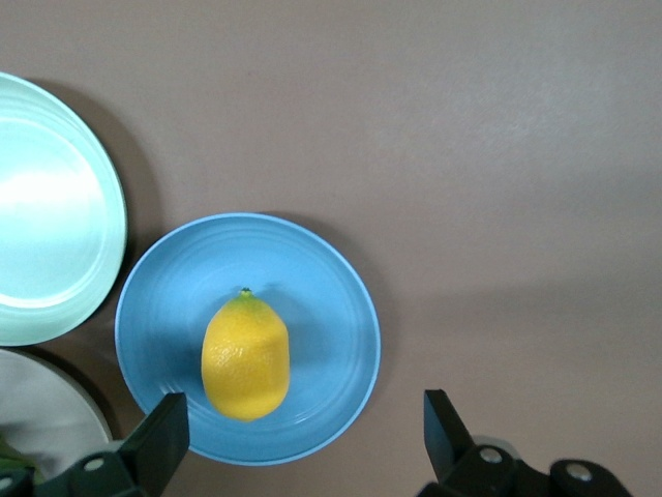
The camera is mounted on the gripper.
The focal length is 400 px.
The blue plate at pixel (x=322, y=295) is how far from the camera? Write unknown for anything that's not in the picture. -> 0.296 metres
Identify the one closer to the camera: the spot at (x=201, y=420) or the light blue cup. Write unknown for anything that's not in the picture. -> unknown
